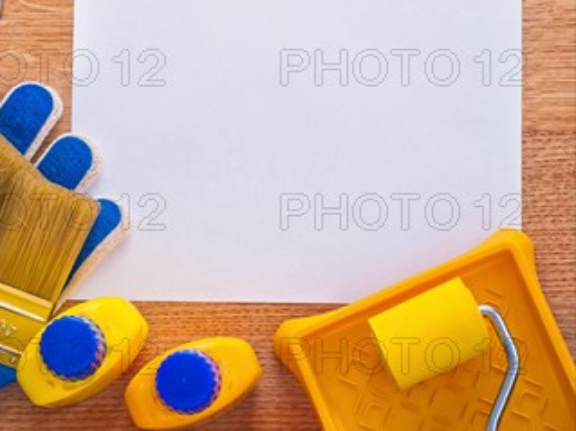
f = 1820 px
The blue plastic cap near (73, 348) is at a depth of 31 inches.
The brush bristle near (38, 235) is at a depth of 32 inches.
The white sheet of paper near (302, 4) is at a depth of 33 inches.
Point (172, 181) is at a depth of 33 inches.
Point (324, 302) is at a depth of 33 inches.
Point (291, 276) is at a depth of 33 inches.
